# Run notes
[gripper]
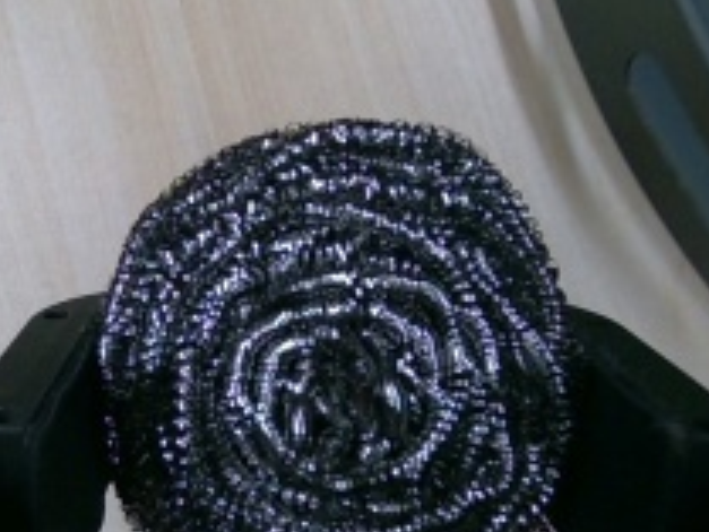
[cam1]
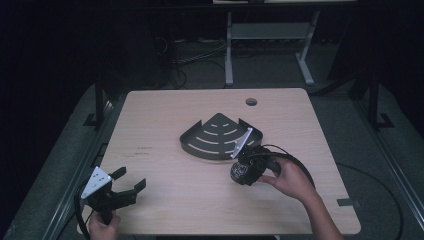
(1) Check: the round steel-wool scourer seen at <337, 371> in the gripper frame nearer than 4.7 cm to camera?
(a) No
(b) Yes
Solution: a
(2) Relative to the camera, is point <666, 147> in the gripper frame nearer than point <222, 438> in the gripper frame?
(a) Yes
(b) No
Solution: b
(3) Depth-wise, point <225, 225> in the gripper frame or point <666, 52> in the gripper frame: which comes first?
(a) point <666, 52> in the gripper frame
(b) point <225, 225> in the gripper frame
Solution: b
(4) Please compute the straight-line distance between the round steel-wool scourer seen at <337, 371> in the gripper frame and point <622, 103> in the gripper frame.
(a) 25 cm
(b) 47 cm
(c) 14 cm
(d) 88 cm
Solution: c
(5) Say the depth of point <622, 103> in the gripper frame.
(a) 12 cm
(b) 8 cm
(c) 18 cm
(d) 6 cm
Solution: c
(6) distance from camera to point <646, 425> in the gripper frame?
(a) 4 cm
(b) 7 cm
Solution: b
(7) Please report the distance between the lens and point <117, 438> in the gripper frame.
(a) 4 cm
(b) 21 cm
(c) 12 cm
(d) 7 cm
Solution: d
